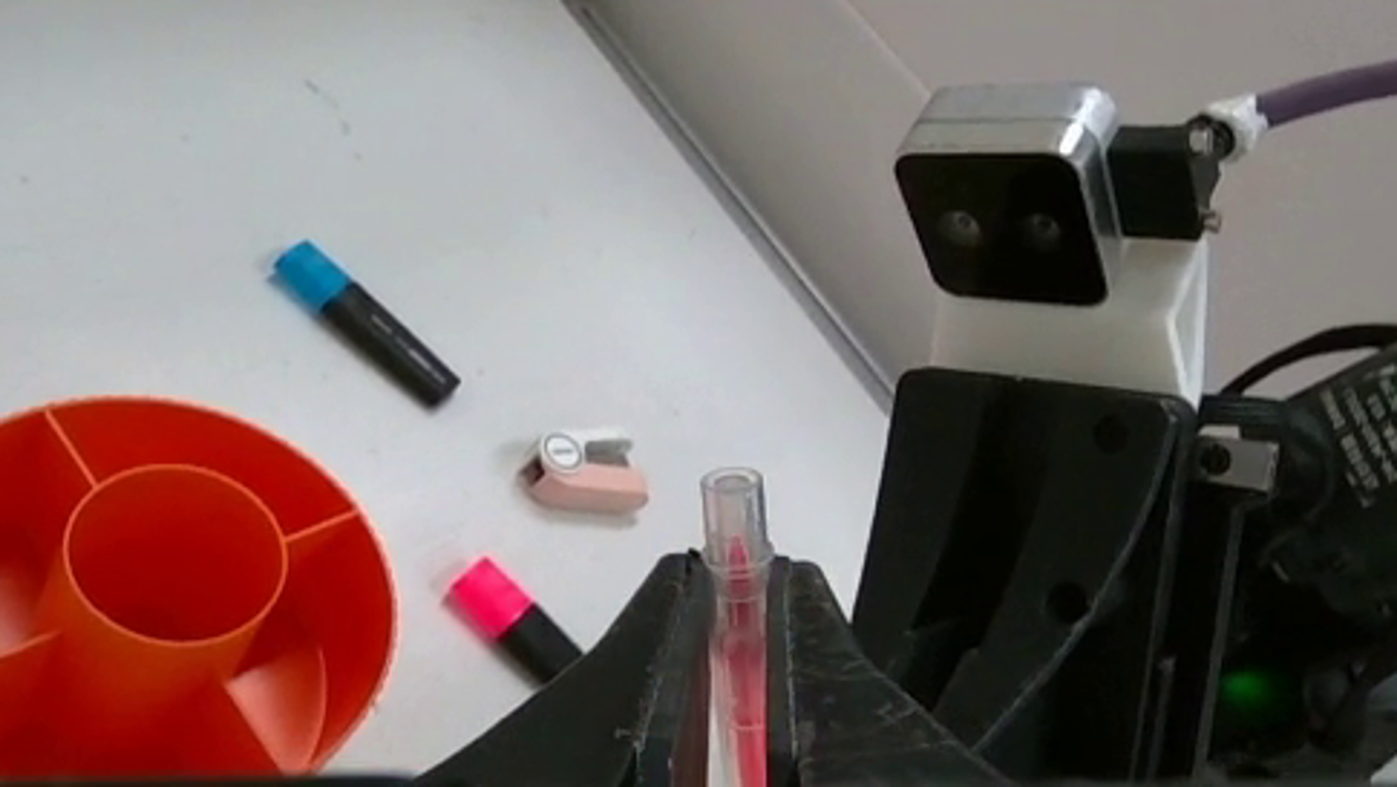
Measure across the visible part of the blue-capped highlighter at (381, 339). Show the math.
True size ≈ 10.5 cm
Edges: (286, 253), (446, 398)
Size in pixels = √((446 − 286)² + (398 − 253)²) = 216 px
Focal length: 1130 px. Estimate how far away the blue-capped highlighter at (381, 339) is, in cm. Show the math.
Distance = focal length × true size ÷ size in pixels = 1130 × 10.5 ÷ 216 = 54.9 cm
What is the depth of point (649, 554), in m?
0.60
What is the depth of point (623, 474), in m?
0.59
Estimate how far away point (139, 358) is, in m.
0.49
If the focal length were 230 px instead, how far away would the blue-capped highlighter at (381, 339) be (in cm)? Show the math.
Distance = focal length × true size ÷ size in pixels = 230 × 10.5 ÷ 216 = 11.2 cm
